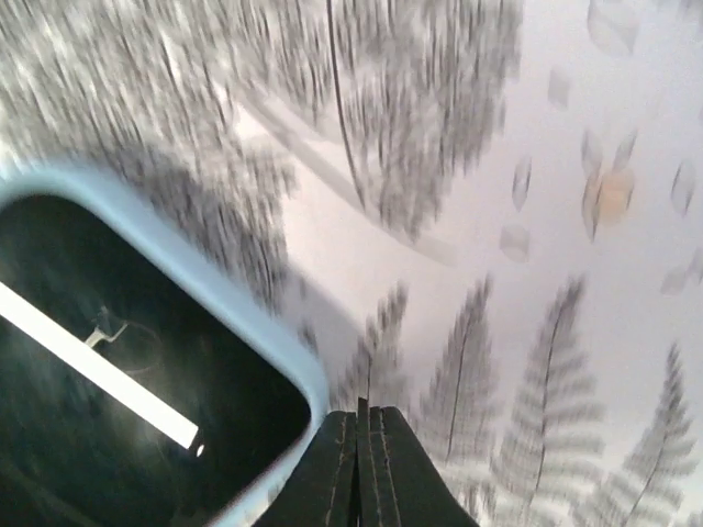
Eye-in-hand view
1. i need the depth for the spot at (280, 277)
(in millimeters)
Approximately 97 millimeters.
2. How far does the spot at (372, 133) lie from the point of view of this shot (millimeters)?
Looks like 90 millimeters.
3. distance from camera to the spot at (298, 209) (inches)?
Roughly 3.7 inches from the viewpoint.
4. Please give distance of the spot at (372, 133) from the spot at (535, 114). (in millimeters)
Just about 31 millimeters.
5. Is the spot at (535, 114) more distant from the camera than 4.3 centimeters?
yep
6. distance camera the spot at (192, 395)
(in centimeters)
10.0 centimeters.
